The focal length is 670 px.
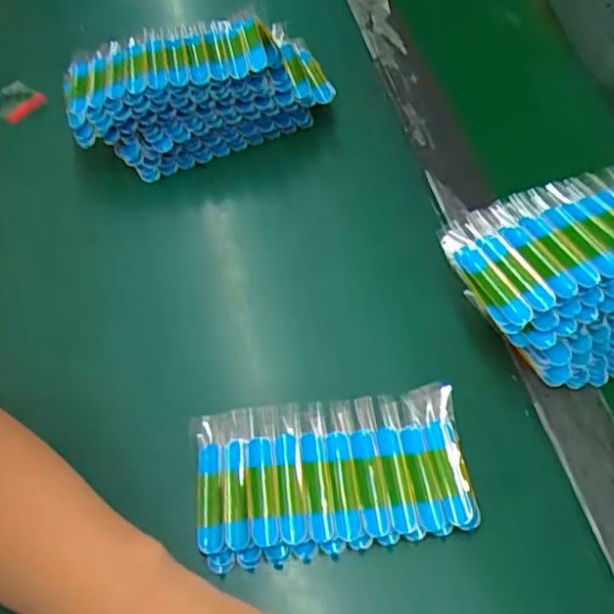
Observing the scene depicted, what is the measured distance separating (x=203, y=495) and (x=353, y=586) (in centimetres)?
10.0

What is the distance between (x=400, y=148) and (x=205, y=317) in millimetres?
249

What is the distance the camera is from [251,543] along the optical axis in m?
0.363

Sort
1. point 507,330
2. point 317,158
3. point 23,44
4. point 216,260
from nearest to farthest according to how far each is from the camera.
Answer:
point 507,330 < point 317,158 < point 216,260 < point 23,44

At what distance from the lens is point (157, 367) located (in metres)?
0.710

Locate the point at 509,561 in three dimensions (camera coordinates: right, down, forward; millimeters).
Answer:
(111, 140, 369)

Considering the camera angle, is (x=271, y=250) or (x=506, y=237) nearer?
(x=506, y=237)

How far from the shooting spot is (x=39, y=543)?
1.100 feet

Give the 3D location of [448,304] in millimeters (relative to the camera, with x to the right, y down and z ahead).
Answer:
(116, -2, 556)

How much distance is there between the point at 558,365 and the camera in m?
0.415

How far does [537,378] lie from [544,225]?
0.097 metres

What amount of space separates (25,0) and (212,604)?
40.02 inches

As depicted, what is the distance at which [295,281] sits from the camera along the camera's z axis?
0.608m

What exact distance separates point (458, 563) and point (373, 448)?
0.078 m

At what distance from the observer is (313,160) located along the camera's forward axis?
1.773ft

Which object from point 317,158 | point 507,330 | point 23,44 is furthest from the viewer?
point 23,44

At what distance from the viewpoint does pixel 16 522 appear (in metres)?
0.342

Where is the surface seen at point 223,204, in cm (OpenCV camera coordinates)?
(-7.0, -8.6, 56.4)

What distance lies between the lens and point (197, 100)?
1.616ft

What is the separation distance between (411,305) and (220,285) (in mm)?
182

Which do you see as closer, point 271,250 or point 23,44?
point 271,250

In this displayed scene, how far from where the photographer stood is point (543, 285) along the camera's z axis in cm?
39.9

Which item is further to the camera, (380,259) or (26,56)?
(26,56)
